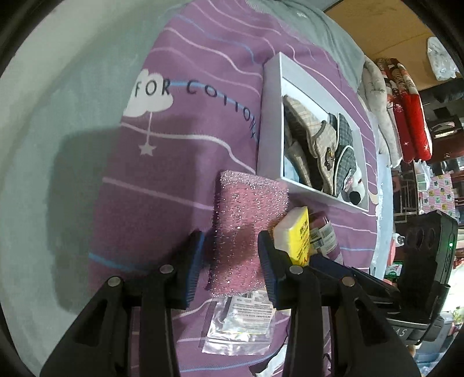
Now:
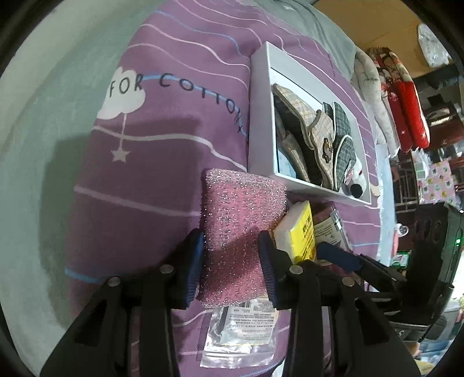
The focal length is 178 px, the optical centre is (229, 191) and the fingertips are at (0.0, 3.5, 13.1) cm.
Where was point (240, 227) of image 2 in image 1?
[248, 224]
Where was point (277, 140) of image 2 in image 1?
[284, 147]
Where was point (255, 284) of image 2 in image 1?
[258, 276]
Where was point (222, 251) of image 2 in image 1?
[232, 245]
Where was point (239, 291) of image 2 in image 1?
[244, 283]
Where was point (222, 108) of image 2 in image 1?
[240, 116]
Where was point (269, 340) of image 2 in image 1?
[266, 331]
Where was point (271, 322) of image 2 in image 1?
[269, 313]
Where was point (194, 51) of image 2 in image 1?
[213, 58]
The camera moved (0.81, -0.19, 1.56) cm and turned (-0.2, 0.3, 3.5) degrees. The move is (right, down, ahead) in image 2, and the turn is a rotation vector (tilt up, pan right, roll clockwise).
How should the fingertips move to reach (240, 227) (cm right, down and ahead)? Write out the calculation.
Match in image 1: (248, 224)
Lens distortion: small
Without the rotation = (248, 224) rotated by (0.2, -0.3, -3.5) degrees = (249, 222)
Shift in x = 249 − 240 = 9 px, too small to triangulate
Estimated depth ≈ 11.9 cm
Right of the camera = (x − centre x) × depth / focal length = (240 − 229) × 11.9 / 178 = 0.7 cm
Down from the camera = (y − centre y) × depth / focal length = (227 − 191) × 11.9 / 178 = 2.4 cm
Offset = (right, down, depth) − fingertips = (0.7, 2.4, 11.9) − (0.0, 3.5, 13.1) = (0.7, -1.1, -1.2) cm
Between the fingers? maybe
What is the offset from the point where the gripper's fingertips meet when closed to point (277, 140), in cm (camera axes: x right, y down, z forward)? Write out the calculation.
Match in image 1: (284, 147)
Lens distortion: small
Without the rotation = (284, 147) rotated by (0.2, -0.3, -3.5) degrees = (280, 143)
Shift in x = 280 − 277 = 3 px, too small to triangulate
Estimated depth ≈ 18.9 cm
Right of the camera ≈ 5.3 cm
Down from the camera ≈ -5.7 cm
Offset = (right, down, depth) − fingertips = (5.3, -5.7, 18.9) − (0.0, 3.5, 13.1) = (5.3, -9.2, 5.8) cm
Between the fingers? no
